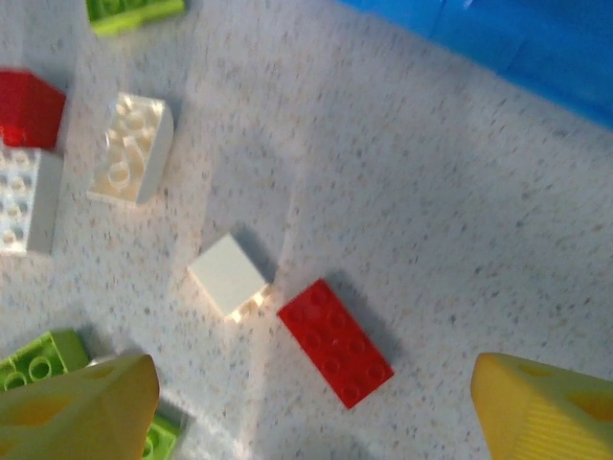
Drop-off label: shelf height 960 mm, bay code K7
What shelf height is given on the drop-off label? 960 mm
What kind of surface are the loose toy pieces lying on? A pale speckled surface
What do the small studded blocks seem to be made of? Plastic
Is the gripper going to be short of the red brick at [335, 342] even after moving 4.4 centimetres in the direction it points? yes
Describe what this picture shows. Red, white and lime green toy building bricks are scattered on a pale speckled surface, with yellow gripper fingers at the lower edges and a blue object at the top right.
